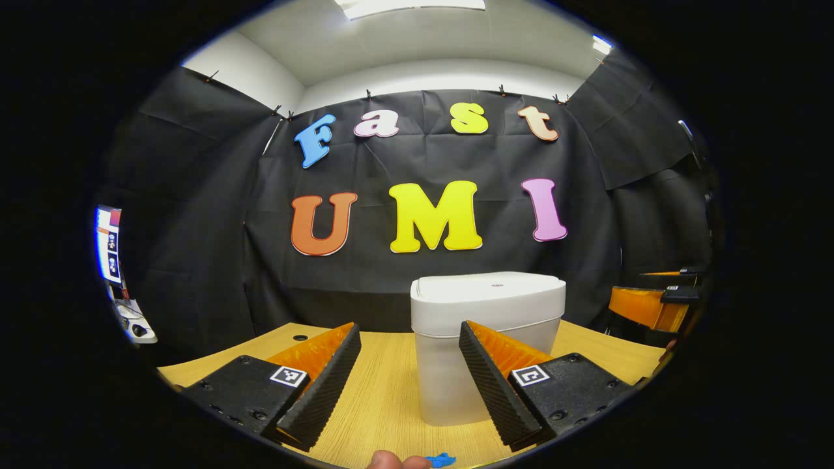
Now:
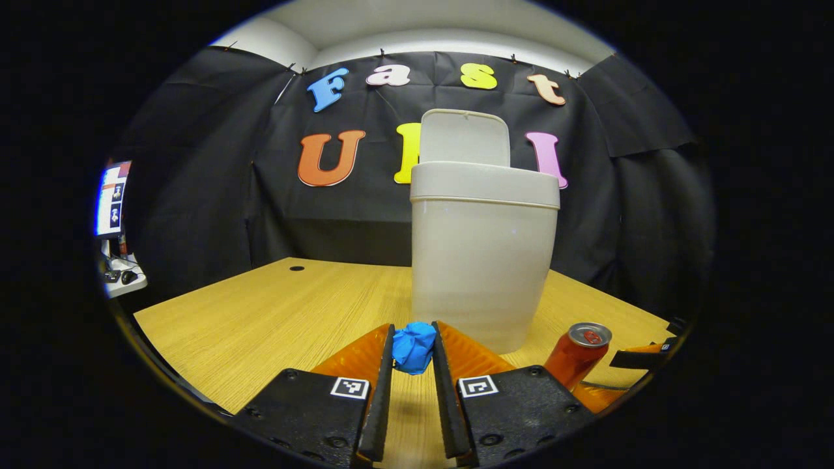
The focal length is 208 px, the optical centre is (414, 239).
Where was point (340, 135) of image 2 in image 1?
[331, 198]
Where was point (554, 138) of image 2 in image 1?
[550, 183]
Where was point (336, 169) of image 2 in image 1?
[330, 236]
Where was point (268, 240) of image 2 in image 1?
[269, 307]
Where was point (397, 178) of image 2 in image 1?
[393, 247]
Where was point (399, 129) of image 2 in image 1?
[391, 191]
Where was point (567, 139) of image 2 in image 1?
[562, 179]
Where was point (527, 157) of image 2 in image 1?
[524, 210]
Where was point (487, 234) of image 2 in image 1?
hidden
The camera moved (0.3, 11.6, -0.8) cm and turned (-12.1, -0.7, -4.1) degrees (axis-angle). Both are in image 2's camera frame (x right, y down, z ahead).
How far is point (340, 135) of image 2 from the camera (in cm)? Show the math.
Same point in image 1: (331, 198)
Lens distortion: too large to triangulate
Depth by eye ≈ 69.5 cm
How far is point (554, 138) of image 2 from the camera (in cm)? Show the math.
Same point in image 1: (550, 183)
Lens distortion: too large to triangulate
Depth by eye ≈ 62.0 cm
